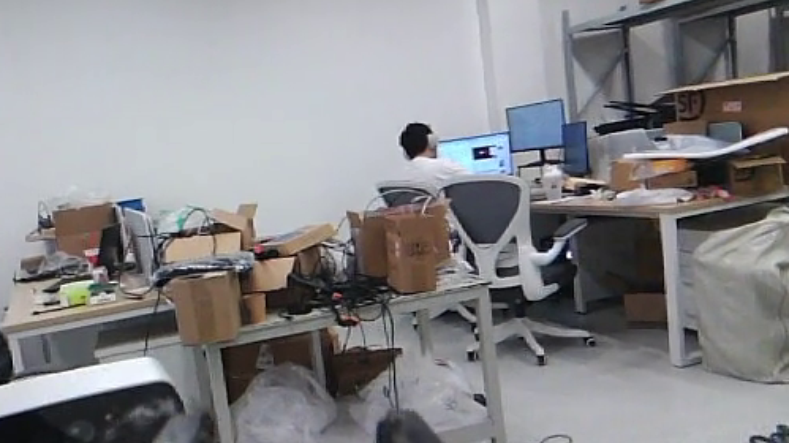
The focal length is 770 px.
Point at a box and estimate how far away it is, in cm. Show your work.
Position in the image: (207, 301)
Endpoints: (203, 276), (212, 342)
Span in the image = √((212 − 203)² + (342 − 276)²) = 67 px
True span ≈ 19.9 cm
Distance = focal length × true span ÷ span in the image = 770 × 19.9 ÷ 67 = 228.7 cm
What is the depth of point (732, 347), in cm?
312.7
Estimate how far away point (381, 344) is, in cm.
304.9
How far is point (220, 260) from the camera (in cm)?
237.6
